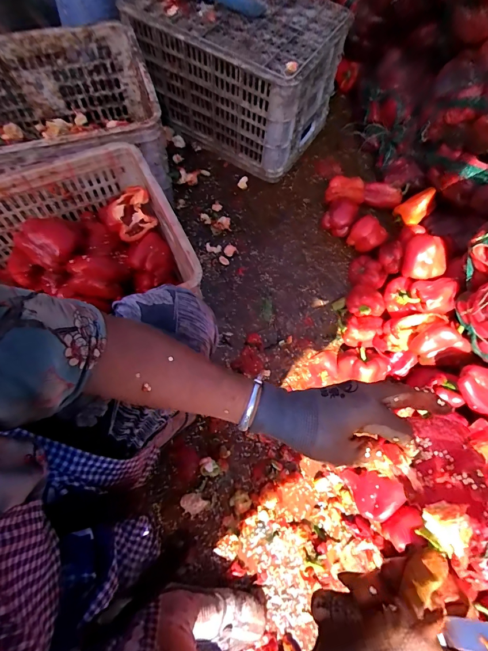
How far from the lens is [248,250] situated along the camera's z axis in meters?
0.927

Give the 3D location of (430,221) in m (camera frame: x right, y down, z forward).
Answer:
(0.510, -0.284, 0.924)

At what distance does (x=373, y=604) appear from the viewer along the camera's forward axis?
0.240 m

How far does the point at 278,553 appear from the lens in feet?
2.183

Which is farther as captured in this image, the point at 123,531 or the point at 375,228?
the point at 375,228

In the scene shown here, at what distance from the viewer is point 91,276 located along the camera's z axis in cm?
64.8

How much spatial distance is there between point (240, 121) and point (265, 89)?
12.9cm

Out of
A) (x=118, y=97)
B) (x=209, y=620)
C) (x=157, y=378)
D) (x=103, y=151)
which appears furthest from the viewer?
(x=118, y=97)

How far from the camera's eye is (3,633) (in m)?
0.212

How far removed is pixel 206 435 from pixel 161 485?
0.442 feet

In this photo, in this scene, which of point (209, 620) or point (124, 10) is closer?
point (209, 620)

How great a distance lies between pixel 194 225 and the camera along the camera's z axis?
0.943 meters

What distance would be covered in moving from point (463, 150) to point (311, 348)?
61.0 cm

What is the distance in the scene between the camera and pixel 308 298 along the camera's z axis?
2.888 feet

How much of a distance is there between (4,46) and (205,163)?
516 mm

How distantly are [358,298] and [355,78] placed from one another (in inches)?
33.70

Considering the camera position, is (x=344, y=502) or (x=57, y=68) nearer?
(x=344, y=502)

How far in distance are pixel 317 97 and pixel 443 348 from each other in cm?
74.8

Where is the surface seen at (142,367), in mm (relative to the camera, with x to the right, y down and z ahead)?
(-92, 38, 306)

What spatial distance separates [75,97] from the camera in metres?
0.894

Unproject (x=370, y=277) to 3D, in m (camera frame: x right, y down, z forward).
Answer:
(0.320, -0.120, 0.852)

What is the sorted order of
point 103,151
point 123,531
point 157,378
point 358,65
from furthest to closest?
point 358,65 → point 103,151 → point 123,531 → point 157,378

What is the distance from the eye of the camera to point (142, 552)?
45.0 centimetres
